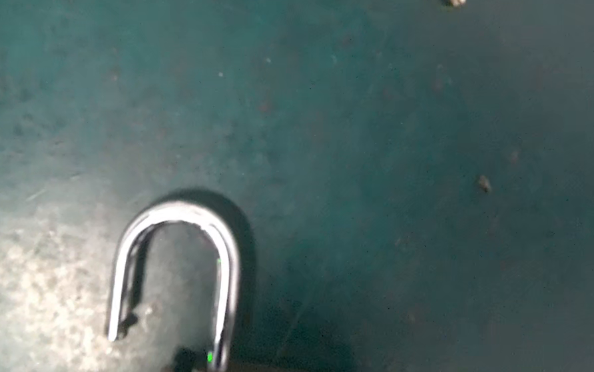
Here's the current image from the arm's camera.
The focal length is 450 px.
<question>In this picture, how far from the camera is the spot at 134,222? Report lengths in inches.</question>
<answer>Approximately 3.7 in</answer>
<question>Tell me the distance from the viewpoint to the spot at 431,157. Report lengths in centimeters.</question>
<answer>Approximately 10.2 cm</answer>
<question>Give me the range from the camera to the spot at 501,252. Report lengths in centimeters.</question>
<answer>Approximately 10.5 cm</answer>
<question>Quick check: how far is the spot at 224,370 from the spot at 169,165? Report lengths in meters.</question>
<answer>Approximately 0.041 m</answer>
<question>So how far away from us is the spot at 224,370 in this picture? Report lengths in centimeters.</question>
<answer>Approximately 9.2 cm</answer>
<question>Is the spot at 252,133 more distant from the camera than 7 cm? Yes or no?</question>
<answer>Yes</answer>
